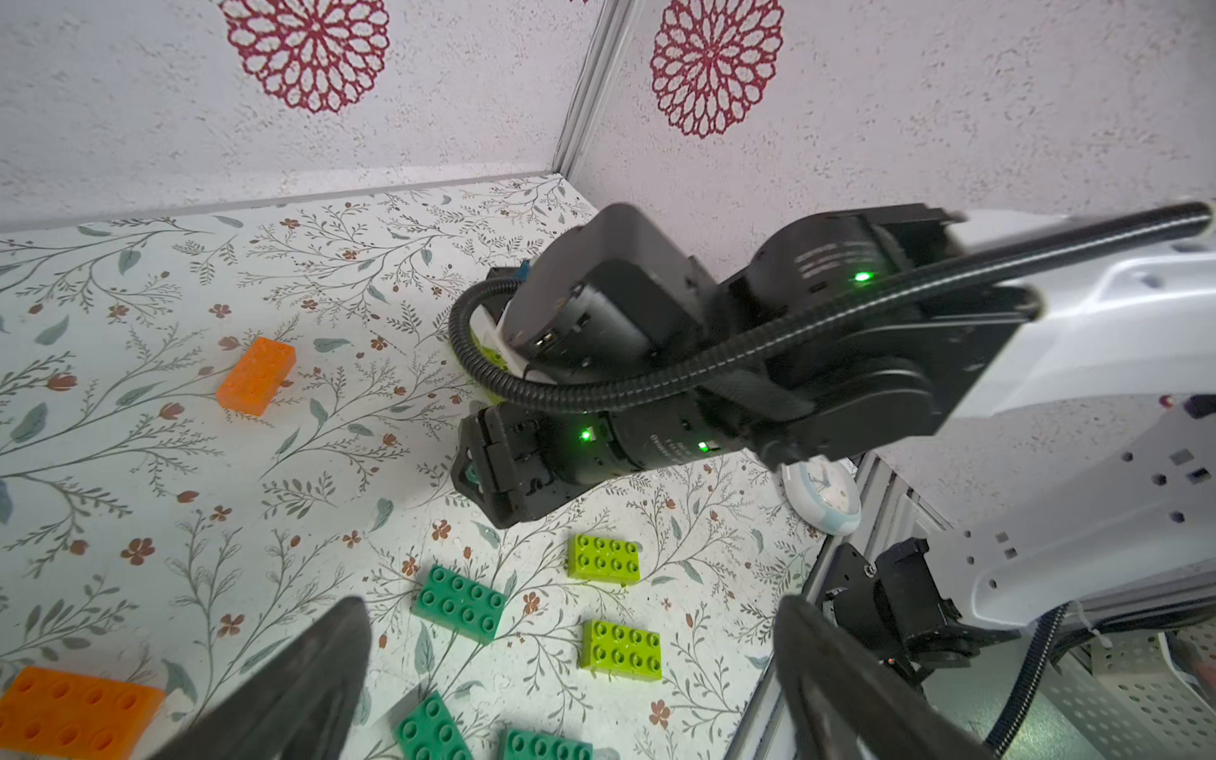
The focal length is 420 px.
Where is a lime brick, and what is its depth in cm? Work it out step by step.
Position in the image: (621, 648)
Edge pixels: (581, 643), (661, 658)
Apparent span = sqrt((661 - 581)^2 + (658 - 643)^2) = 81 px
Physical span ≈ 6.9 cm
Distance from the camera = focal length * physical span / apparent span = 420 * 6.9 / 81 = 35.8 cm
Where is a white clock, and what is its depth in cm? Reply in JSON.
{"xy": [822, 493], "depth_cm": 52.4}
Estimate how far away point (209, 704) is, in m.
0.26
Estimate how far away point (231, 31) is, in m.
0.43
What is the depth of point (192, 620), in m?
0.28
